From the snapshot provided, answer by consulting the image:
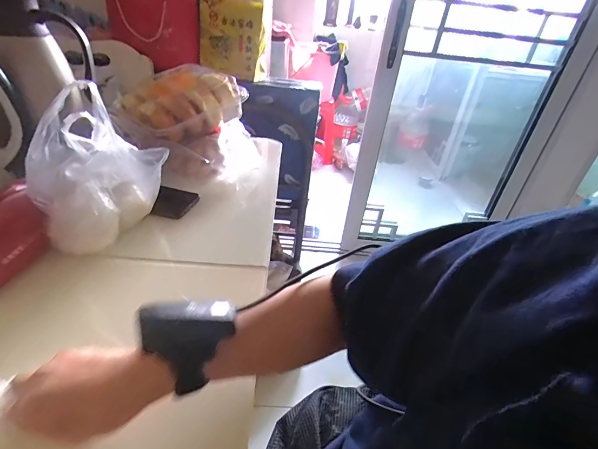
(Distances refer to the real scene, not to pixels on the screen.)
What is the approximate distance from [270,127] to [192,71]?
1.616ft

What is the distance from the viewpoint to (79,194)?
16.58 inches

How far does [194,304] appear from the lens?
0.260 metres

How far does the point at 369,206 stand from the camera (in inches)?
68.85

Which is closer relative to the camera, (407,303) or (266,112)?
(407,303)

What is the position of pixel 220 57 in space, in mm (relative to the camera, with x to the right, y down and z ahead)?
(-269, -570, 1152)

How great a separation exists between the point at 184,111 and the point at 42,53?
22.7 cm

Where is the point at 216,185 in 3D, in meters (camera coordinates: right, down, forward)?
(-0.165, -0.078, 0.671)

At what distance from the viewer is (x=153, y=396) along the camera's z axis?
268 millimetres

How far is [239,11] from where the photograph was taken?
1023mm

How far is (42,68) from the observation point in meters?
0.546

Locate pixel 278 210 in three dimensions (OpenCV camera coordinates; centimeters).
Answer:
(-9.2, -6.0, 147.4)

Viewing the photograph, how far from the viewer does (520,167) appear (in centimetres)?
157.8

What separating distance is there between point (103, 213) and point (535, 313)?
46.5 cm

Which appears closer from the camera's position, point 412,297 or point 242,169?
point 412,297

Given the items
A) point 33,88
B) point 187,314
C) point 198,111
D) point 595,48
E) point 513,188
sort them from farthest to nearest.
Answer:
point 513,188 → point 595,48 → point 198,111 → point 33,88 → point 187,314

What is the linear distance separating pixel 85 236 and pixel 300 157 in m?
0.943

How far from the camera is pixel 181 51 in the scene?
3.524ft

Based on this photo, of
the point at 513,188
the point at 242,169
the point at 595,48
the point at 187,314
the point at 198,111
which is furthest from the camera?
the point at 513,188

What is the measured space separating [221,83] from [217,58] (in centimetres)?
54.1

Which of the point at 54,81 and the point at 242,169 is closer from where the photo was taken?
the point at 54,81

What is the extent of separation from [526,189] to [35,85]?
1.897m

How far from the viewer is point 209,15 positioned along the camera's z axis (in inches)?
41.65
